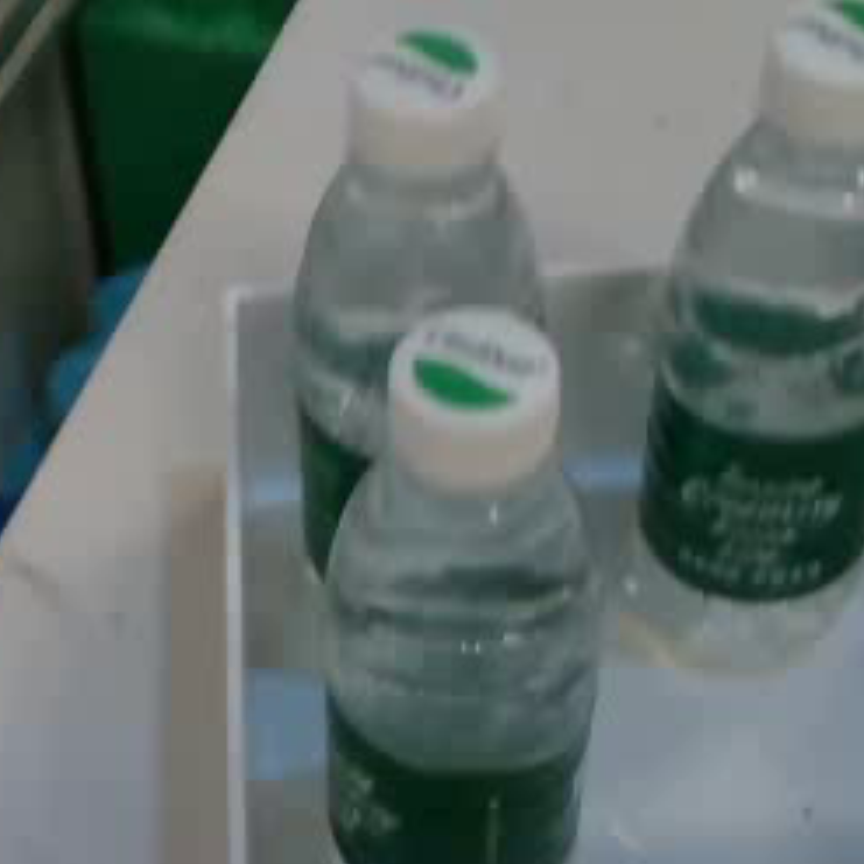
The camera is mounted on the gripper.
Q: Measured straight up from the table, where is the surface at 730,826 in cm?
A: Its height is 0.0 cm.
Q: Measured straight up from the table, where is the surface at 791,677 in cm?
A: Its height is 0.0 cm.
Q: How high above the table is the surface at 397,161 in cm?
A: It's 17.8 cm up.
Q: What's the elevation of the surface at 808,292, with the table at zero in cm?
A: It's 13.8 cm up.
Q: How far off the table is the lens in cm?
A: The camera is at 46.8 cm.
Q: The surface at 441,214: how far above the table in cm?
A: It's 16.3 cm up.
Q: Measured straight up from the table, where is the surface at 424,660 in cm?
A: It's 13.0 cm up.
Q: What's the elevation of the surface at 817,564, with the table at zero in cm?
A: It's 4.8 cm up.
